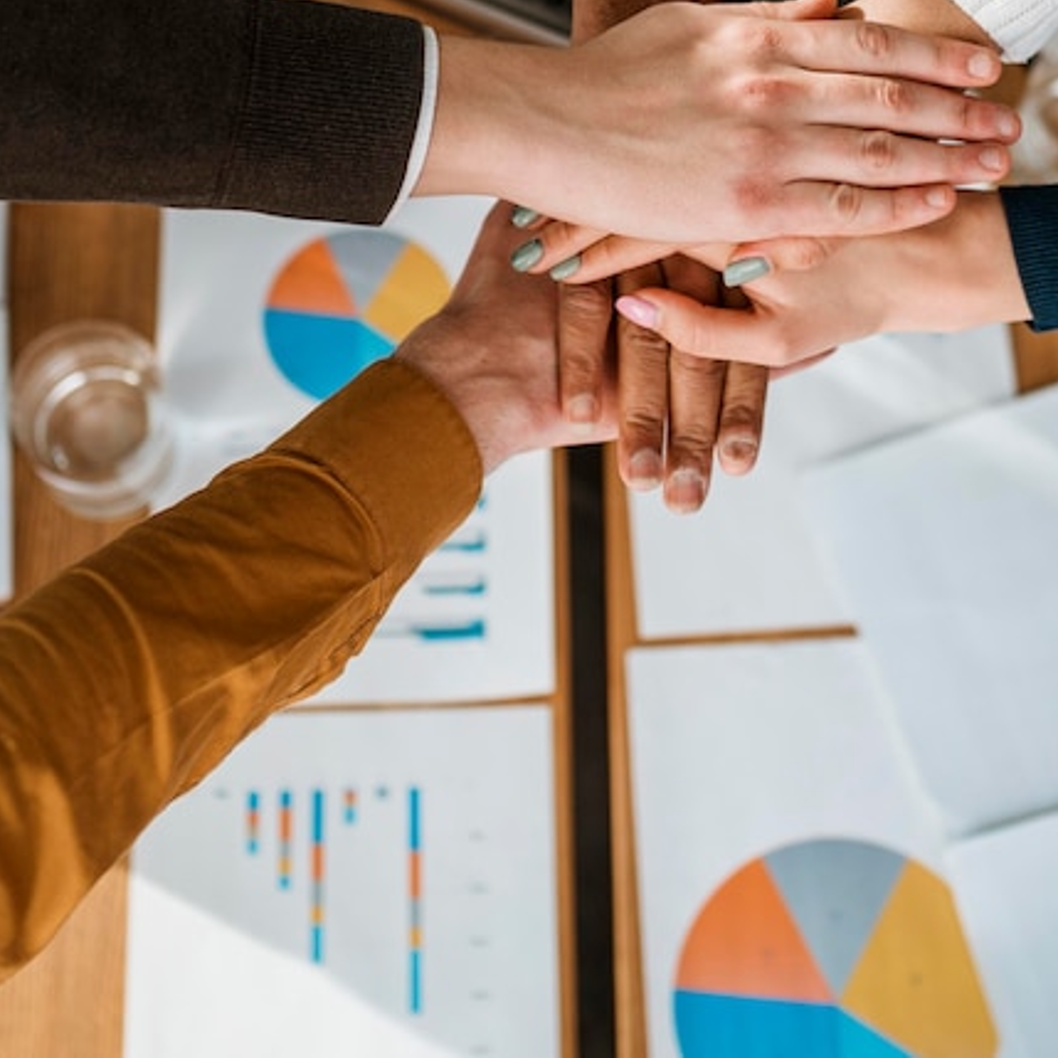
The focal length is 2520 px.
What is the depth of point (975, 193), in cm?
120.7
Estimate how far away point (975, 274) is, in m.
1.190
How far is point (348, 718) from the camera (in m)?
1.180
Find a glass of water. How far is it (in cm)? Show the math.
Pixel: (92, 418)
Edges: (65, 324), (122, 516)
Span in the image = √((122 - 65)² + (516 - 324)²) = 200 px
Actual span ≈ 9.7 cm
Distance = focal length × actual span / span in the image = 2520 × 9.7 / 200 = 122.2 cm
